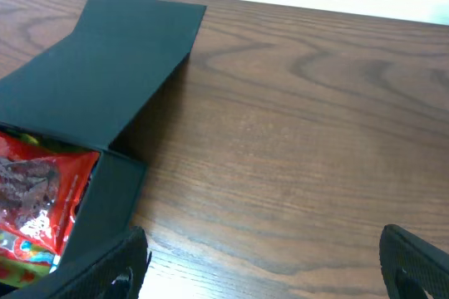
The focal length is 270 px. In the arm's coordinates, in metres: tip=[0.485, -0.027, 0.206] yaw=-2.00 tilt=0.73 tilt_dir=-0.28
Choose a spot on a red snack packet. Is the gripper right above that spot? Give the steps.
Red snack packet: at (41, 175)
Spot straight below the gripper: (285, 234)
Error right in the image ≈ -0.246 m
Error up in the image ≈ 0.057 m
Image right, in the arm's axes = (cos(yaw), sin(yaw)) = (cos(-2.00), sin(-2.00)) = (-0.416, -0.909)
Image up, in the arm's axes = (-sin(yaw), cos(yaw)) = (0.909, -0.416)
Move = error right × image right + error up × image up = -0.246 × (-0.416, -0.909) + 0.057 × (0.909, -0.416) = (0.154, 0.200) m
Goal = tip + move = (0.485, -0.027) + (0.154, 0.200) = (0.639, 0.173) m
Length of the move = √(0.154² + 0.200²) = 0.252 m
Lined up (within 0.02 m)? 0.252 ≥ 0.02, so no
